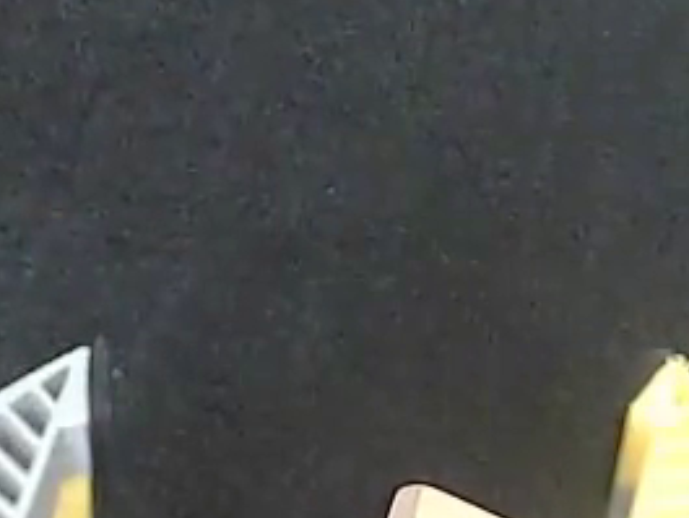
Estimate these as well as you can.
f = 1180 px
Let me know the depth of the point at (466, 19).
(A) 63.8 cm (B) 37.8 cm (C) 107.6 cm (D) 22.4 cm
(D)
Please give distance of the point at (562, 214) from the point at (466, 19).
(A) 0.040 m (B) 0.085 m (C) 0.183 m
(A)
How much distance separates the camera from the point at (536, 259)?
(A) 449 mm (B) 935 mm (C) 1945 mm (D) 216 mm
(D)
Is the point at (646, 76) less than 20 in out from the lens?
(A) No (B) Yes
(B)
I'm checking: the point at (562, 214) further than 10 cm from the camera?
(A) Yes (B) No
(A)
